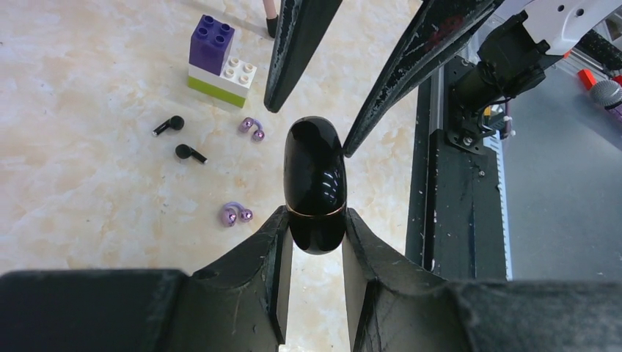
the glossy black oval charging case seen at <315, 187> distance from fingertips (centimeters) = 4.4
